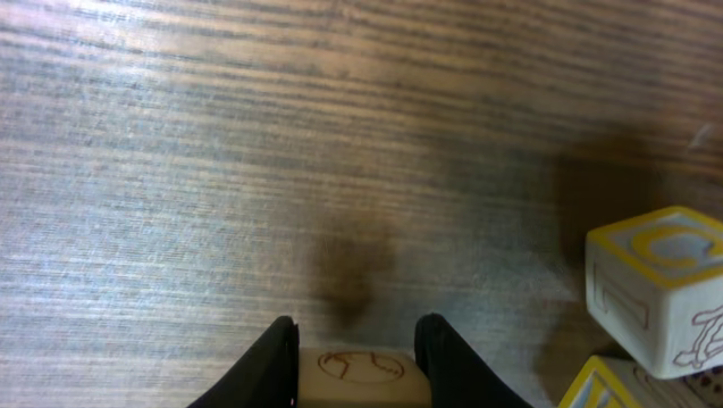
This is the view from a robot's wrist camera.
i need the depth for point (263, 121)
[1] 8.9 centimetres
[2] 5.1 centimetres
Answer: [1] 8.9 centimetres
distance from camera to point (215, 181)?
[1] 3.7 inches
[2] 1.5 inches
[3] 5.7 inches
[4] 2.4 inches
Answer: [1] 3.7 inches
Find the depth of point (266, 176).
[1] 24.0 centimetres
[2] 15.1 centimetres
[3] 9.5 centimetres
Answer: [3] 9.5 centimetres
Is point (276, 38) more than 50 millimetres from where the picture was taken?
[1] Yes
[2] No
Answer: [1] Yes
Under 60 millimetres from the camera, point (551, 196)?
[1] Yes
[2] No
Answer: [2] No
